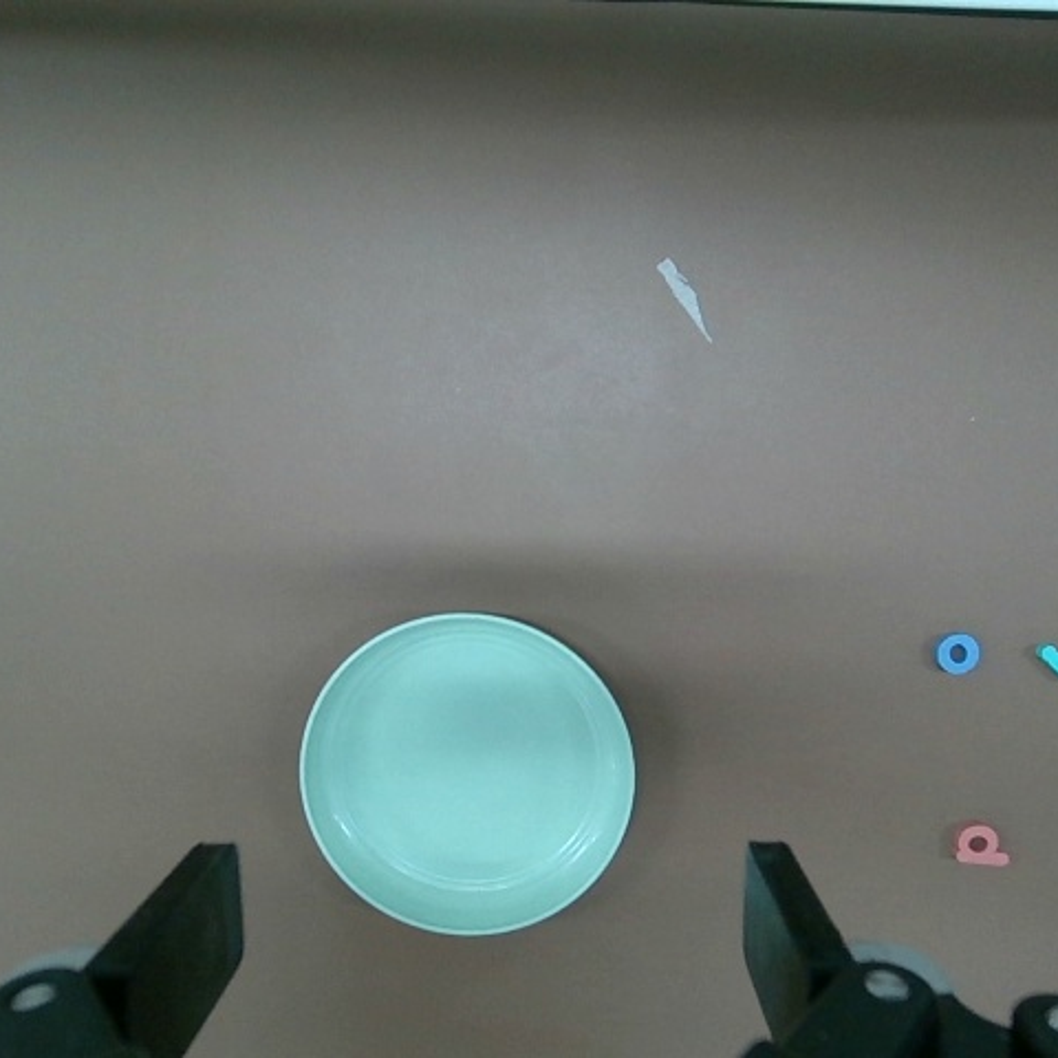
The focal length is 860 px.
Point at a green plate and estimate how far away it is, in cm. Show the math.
Pixel: (468, 772)
Edge pixels: (300, 774), (635, 774)
Span in pixels = 635 − 300 = 335 px
Physical span ≈ 19.8 cm
Distance = focal length × physical span / span in pixels = 860 × 19.8 / 335 = 50.8 cm
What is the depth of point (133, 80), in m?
0.488
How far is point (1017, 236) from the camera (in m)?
0.487
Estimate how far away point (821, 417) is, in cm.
50.1
